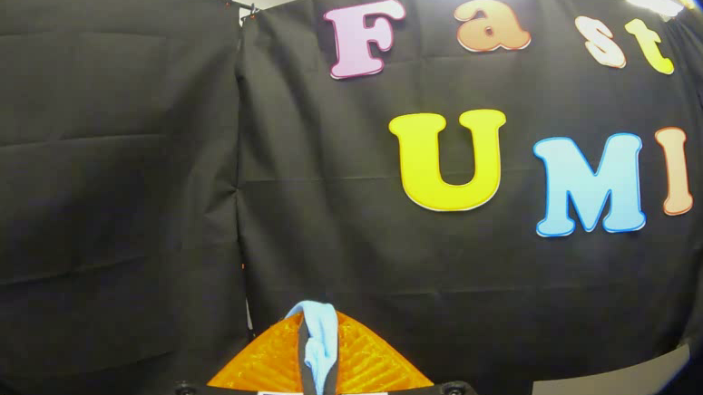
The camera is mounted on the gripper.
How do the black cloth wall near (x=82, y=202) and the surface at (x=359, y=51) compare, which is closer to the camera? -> the black cloth wall near (x=82, y=202)
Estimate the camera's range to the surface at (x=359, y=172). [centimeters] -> approx. 84.4cm
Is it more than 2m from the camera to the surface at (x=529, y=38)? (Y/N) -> N
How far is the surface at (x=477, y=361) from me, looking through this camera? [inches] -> approx. 29.0in
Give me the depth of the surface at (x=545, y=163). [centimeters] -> approx. 69.6cm
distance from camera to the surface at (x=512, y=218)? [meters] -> approx. 0.738m
